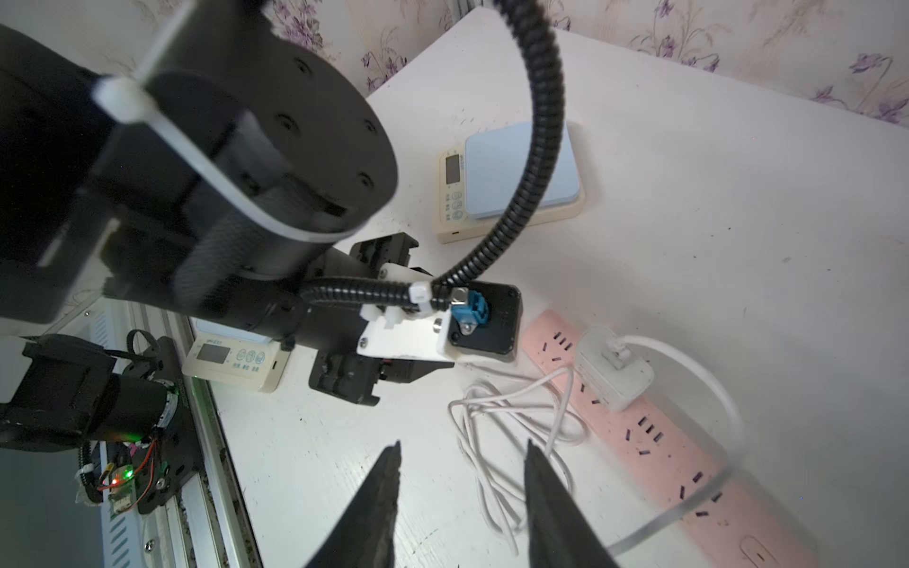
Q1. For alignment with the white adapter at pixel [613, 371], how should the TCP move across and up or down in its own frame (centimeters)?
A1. Right: 10 cm, then down: 5 cm

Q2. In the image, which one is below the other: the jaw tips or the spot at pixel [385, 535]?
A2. The spot at pixel [385, 535]

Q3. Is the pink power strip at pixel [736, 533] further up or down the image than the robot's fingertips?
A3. Down

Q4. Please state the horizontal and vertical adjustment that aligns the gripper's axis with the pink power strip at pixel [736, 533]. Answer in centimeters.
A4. Right: 17 cm, then down: 13 cm

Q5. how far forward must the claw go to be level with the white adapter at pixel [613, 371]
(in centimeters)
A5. ~9 cm

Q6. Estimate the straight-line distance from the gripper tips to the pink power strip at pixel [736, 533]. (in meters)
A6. ~0.22 m

